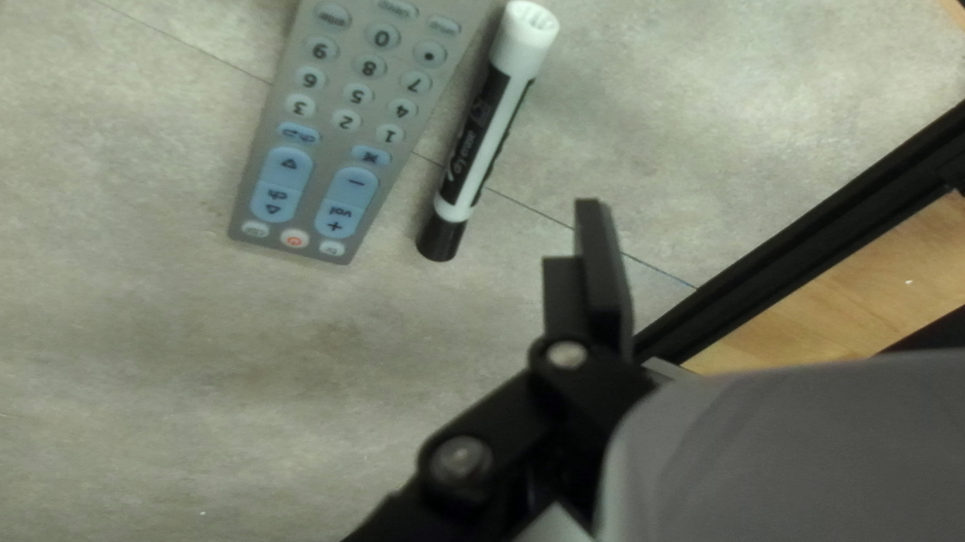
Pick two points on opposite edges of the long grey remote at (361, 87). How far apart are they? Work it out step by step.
True span ~ 4.7 cm
Edges: (280, 61), (431, 110)
Span in the image = sqrt((431 - 280)**2 + (110 - 61)**2) = 159 px
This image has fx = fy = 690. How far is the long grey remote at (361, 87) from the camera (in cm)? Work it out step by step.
Depth = focal length * true span / span in the image = 690 * 4.7 / 159 = 20.4 cm
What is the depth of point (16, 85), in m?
0.233
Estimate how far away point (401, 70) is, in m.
0.211
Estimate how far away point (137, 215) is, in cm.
28.2
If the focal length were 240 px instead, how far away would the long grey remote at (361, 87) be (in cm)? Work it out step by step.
Depth = focal length * true span / span in the image = 240 * 4.7 / 159 = 7.1 cm
